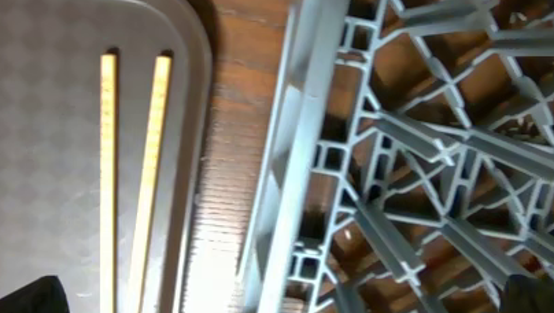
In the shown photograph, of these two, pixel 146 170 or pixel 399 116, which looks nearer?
pixel 399 116

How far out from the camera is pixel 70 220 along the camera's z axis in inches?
10.33

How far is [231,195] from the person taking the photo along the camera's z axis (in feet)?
0.869

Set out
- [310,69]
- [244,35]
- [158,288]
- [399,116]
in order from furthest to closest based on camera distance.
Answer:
[158,288] → [244,35] → [399,116] → [310,69]

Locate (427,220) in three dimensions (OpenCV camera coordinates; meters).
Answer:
(0.087, 0.037, 0.258)

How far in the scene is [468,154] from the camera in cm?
25.3

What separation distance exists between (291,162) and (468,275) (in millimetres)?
172

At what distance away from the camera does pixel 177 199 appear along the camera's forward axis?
0.860 feet

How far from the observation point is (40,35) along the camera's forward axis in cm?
23.8

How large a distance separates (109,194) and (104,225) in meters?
0.020

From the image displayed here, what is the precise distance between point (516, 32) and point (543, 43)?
2.4cm

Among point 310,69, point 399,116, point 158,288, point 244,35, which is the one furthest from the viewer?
point 158,288

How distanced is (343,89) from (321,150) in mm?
36

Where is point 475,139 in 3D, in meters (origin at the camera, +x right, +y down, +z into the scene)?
(0.108, -0.009, 0.242)

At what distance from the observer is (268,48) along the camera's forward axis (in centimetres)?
24.7

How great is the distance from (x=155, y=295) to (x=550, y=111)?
260 mm

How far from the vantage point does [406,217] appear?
0.256 metres

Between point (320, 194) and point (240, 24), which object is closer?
point (240, 24)

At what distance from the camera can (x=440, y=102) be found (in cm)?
24.8

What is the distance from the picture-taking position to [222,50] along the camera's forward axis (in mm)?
247

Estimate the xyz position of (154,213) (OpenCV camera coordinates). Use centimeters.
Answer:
(-7.3, 3.4, 26.3)

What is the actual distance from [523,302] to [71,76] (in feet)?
0.776
